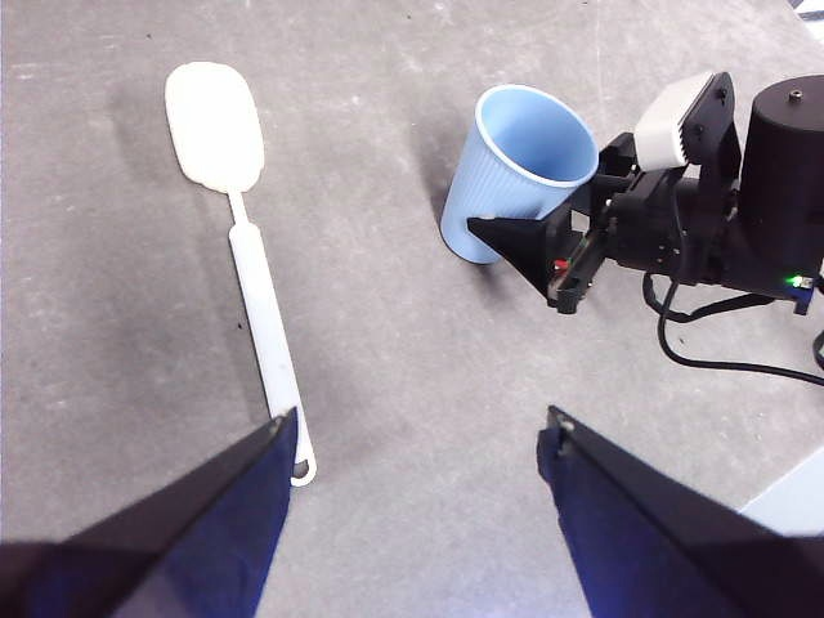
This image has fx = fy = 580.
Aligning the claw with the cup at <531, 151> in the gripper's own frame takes 78 mm to the right and 32 mm up.
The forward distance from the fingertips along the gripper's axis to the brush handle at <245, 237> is 249 mm.
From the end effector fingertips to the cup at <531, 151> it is 327 mm.
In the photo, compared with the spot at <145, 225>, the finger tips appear lower.
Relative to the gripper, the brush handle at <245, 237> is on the left.
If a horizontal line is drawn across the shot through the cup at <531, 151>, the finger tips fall below it.
